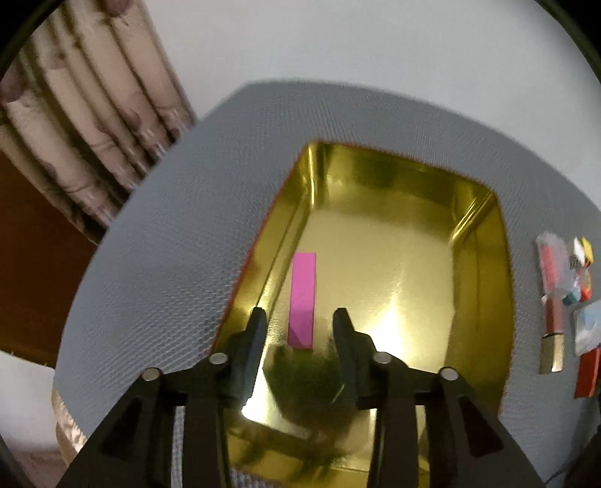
Prompt: To fix the centring error on the gold-lined tin @ [485, 285], should the camera be rotated left or right?
Response: right

Prompt: Does the gold-lined tin @ [485, 285] come before or after the image centre in a right-to-left scan?
Response: before

